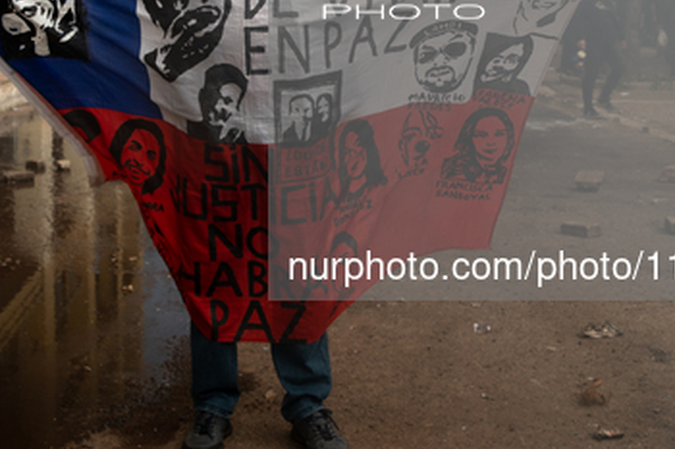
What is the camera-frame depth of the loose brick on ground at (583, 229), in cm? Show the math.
Opposite edges: (560, 228), (600, 231)
Actual span parallel to the image plane ~ 25.9 cm
Apparent span = sqrt((600 - 560)**2 + (231 - 228)**2) = 40 px
Focal length ~ 970 px
Distance from the camera = focal length * actual span / apparent span = 970 * 25.9 / 40 = 628.1 cm
